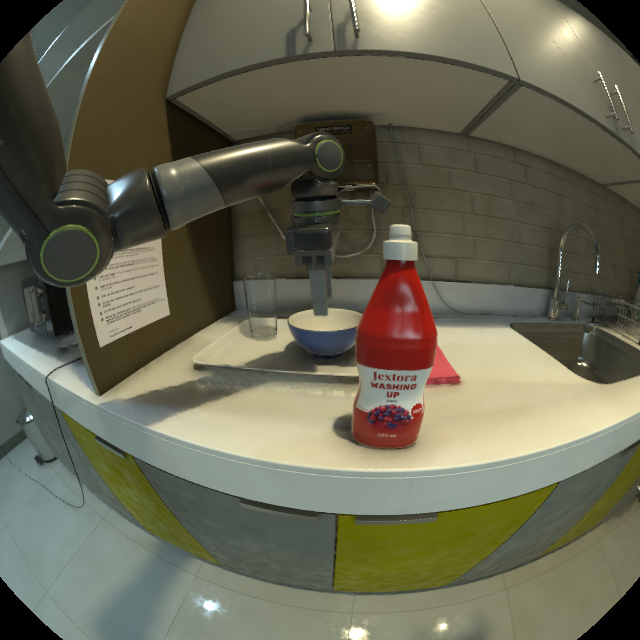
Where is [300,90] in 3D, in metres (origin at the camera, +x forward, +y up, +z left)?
(0.418, 0.559, 0.048)

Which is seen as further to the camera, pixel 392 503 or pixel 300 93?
pixel 300 93

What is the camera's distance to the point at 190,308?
0.59 m

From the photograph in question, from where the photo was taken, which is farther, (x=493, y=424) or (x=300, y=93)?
(x=300, y=93)

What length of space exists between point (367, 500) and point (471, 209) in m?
0.82

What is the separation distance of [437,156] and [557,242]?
571mm

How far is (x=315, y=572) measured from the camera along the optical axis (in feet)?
1.29

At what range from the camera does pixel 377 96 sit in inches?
17.19

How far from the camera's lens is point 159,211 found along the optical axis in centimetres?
17.7

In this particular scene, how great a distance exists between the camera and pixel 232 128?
580 mm

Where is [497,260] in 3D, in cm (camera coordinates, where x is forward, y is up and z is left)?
(67.0, 20.1, -60.0)

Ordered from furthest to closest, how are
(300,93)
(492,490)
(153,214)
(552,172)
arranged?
(552,172) > (300,93) > (492,490) > (153,214)

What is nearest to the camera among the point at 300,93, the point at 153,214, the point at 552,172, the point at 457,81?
the point at 153,214

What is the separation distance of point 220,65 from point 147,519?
131.0 cm

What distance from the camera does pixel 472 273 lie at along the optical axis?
0.70 meters

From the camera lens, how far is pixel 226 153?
19.5 cm

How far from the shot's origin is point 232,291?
2.674ft

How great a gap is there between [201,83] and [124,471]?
0.91 m

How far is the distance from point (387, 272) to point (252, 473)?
0.26 metres

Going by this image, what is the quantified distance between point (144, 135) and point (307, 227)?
1.501 feet

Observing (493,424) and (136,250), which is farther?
(136,250)

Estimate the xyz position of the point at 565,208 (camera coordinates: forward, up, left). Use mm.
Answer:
(543, 431, -949)

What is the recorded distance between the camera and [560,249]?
55.3cm
